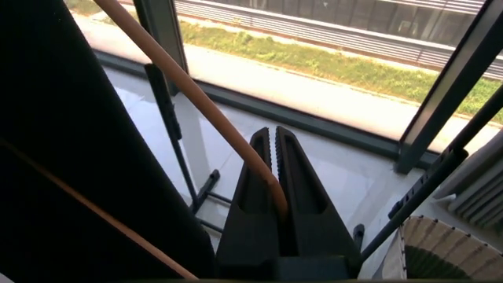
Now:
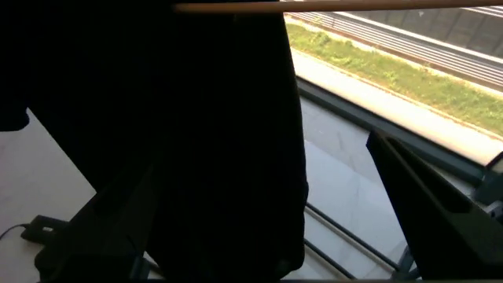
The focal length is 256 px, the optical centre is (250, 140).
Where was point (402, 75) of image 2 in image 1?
[322, 61]
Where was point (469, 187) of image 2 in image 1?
[391, 162]
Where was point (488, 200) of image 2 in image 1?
[405, 170]
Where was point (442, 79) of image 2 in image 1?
[355, 60]
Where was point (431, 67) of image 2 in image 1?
[344, 51]
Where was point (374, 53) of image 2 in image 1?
[294, 45]
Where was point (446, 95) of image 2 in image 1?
[360, 73]
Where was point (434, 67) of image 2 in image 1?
[346, 50]
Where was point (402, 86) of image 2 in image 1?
[324, 71]
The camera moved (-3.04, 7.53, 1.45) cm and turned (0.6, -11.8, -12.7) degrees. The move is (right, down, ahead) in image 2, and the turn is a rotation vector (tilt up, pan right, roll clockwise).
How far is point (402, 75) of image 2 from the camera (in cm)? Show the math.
In image 1: (322, 61)
Lens distortion: small
Corrected for the turn = (322, 61) rotated by (-0.6, 11.8, 12.7) degrees = (400, 82)
Disparity in y = 82 - 75 = 7 px, too small to triangulate
Depth ≈ 268.6 cm
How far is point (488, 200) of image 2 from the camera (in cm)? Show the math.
In image 1: (405, 170)
Lens distortion: too large to triangulate
Depth ≈ 74.0 cm
